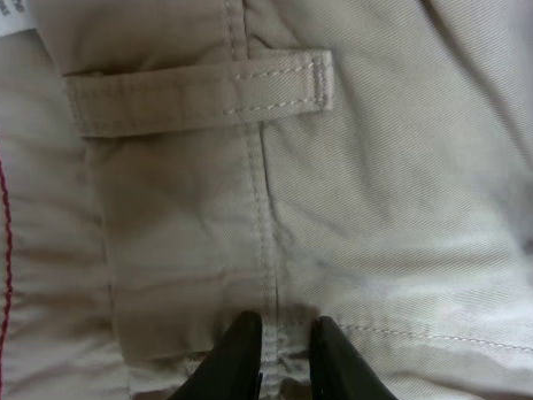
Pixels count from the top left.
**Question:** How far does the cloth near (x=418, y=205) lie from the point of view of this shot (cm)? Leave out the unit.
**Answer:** 9.1

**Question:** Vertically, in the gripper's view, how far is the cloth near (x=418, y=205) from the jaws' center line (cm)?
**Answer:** up by 3.1

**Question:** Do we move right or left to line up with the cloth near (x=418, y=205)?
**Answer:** right

